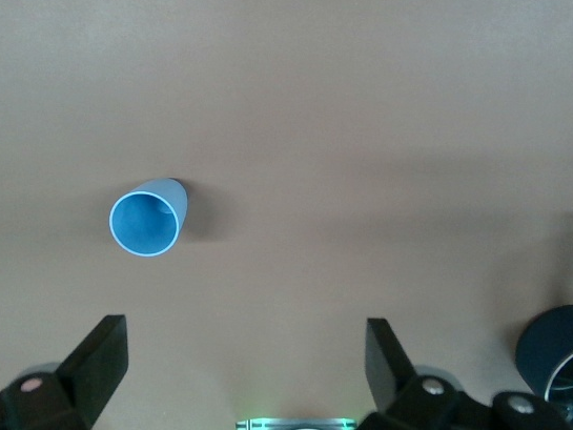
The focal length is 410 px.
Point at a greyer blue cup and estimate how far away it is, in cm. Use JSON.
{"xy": [146, 217], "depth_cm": 53.5}
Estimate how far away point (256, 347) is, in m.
0.624
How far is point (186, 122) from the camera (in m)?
0.532
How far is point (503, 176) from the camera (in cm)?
55.3
